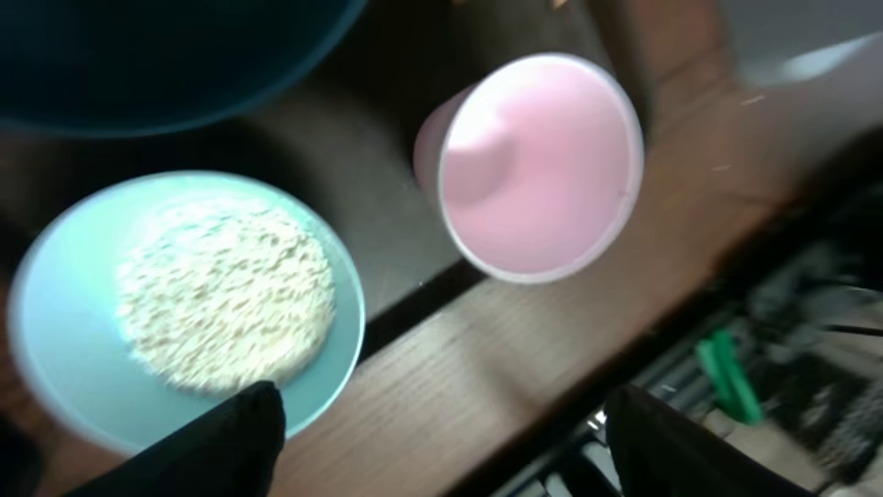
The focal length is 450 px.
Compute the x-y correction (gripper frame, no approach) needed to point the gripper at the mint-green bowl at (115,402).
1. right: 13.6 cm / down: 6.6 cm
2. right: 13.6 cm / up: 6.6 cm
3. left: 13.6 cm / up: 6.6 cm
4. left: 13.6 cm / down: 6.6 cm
4. left: 13.6 cm / down: 6.6 cm
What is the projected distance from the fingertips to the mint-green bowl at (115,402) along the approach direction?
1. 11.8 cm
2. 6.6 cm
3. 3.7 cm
2. 6.6 cm
